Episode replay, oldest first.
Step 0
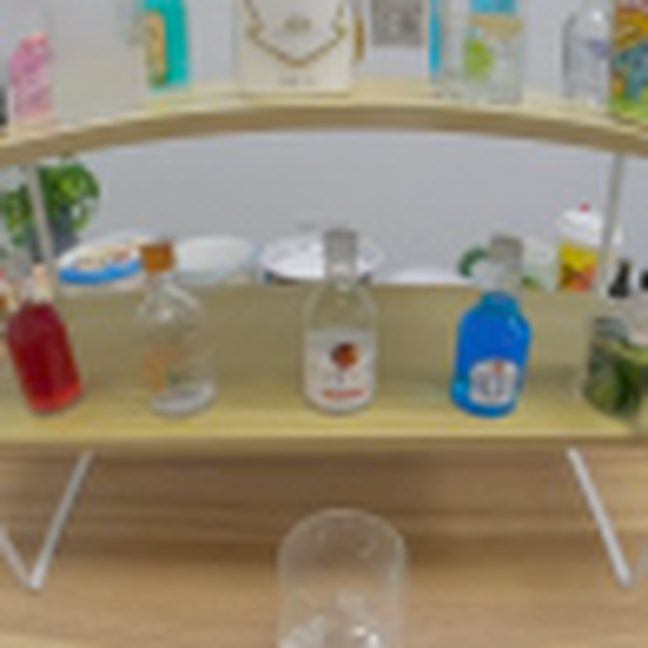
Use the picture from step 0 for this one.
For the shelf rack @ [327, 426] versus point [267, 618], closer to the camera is the shelf rack @ [327, 426].
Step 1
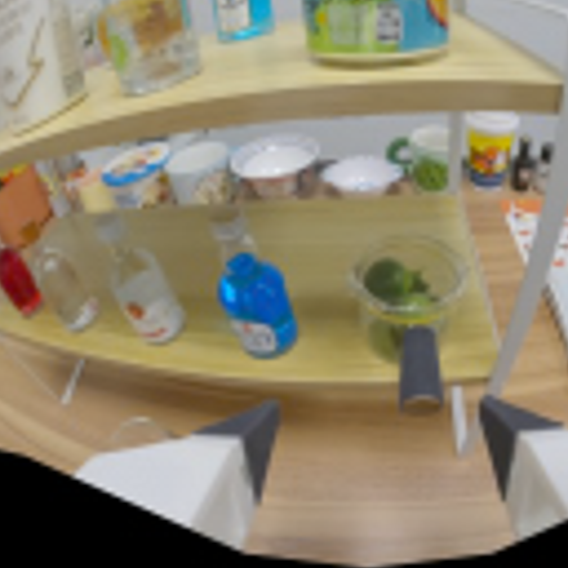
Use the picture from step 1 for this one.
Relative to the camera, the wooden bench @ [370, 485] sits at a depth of 31.5 centimeters.
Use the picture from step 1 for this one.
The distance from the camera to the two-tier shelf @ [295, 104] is 11.0 centimeters.
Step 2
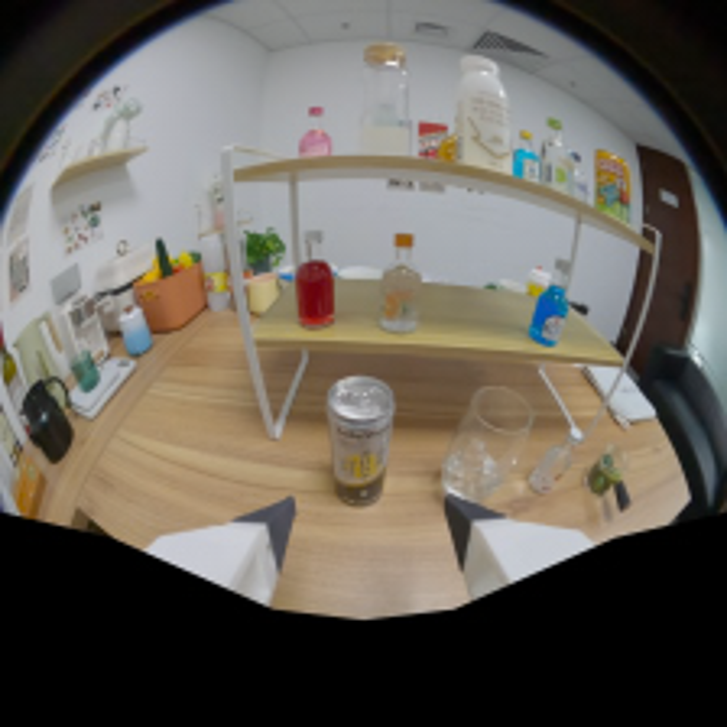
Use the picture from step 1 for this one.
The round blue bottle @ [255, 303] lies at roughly 21.4 centimeters from the camera.
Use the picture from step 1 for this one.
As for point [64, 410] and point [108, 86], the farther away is point [64, 410].
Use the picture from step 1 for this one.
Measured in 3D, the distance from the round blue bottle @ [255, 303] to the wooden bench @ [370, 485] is 22.0 centimeters.
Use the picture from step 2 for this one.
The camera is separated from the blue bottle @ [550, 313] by 25.3 centimeters.
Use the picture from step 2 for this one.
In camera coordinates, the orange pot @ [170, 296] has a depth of 57.2 centimeters.
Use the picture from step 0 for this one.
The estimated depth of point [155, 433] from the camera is 30.7 centimeters.
